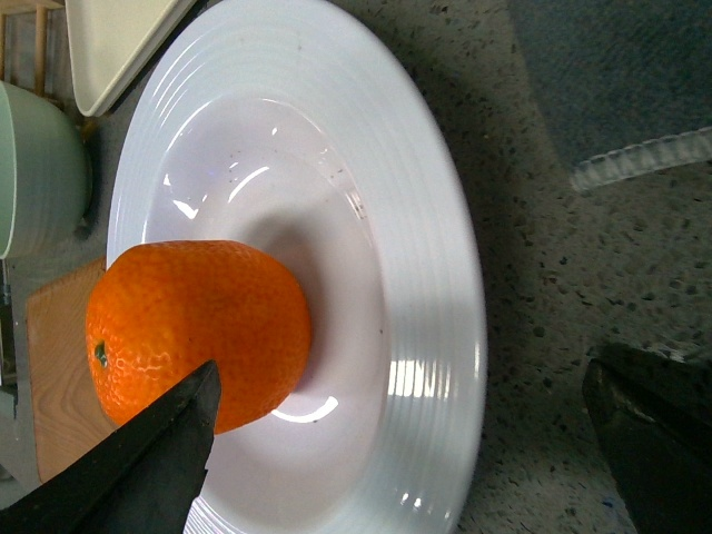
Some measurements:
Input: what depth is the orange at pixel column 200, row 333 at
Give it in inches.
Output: 5.0
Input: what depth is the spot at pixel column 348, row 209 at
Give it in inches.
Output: 6.0
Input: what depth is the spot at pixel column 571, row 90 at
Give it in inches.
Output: 3.8
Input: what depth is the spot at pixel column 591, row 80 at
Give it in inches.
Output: 3.6
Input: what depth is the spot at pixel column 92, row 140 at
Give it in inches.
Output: 13.8
